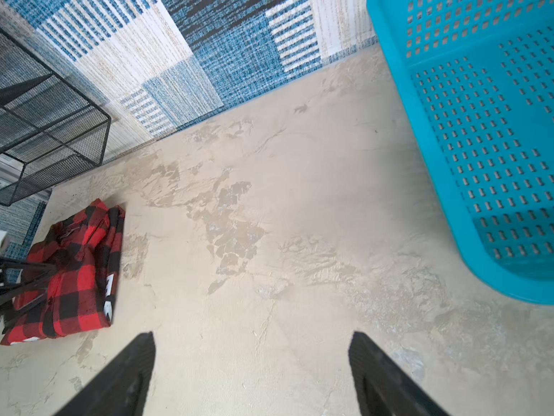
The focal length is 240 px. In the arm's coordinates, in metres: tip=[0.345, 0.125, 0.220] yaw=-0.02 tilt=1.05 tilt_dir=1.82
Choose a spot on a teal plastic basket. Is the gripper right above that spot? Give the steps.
Teal plastic basket: at (488, 149)
Going straight down, the gripper lands at: (331, 357)
Error right in the image: about 0.200 m
Error up in the image: about 0.181 m
Image right, in the arm's axes = (cos(yaw), sin(yaw)) = (cos(-0.02), sin(-0.02)) = (1.000, -0.020)
Image up, in the arm's axes = (-sin(yaw), cos(yaw)) = (0.020, 1.000)
Move = error right * image right + error up * image up = 0.200 * (1.000, -0.020) + 0.181 * (0.020, 1.000) = (0.204, 0.177) m
New position = tip + move = (0.345, 0.125) + (0.204, 0.177) = (0.549, 0.302) m
Distance to move = sqrt(0.204^2 + 0.177^2) = 0.270 m
Lined up (within 0.02 m)? 0.270 >= 0.02, so no
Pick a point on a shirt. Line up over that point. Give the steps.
Shirt: at (75, 283)
Going straight down, the gripper lands at: (331, 357)
Error right in the image: about -0.399 m
Error up in the image: about 0.109 m
Image right, in the arm's axes = (cos(yaw), sin(yaw)) = (cos(-0.02), sin(-0.02)) = (1.000, -0.020)
Image up, in the arm's axes = (-sin(yaw), cos(yaw)) = (0.020, 1.000)
Move = error right * image right + error up * image up = -0.399 * (1.000, -0.020) + 0.109 * (0.020, 1.000) = (-0.397, 0.117) m
New position = tip + move = (0.345, 0.125) + (-0.397, 0.117) = (-0.052, 0.242) m
Distance to move = sqrt((-0.397)^2 + 0.117^2) = 0.414 m
Lined up before the move (within 0.02 m)? 0.414 >= 0.02, so no
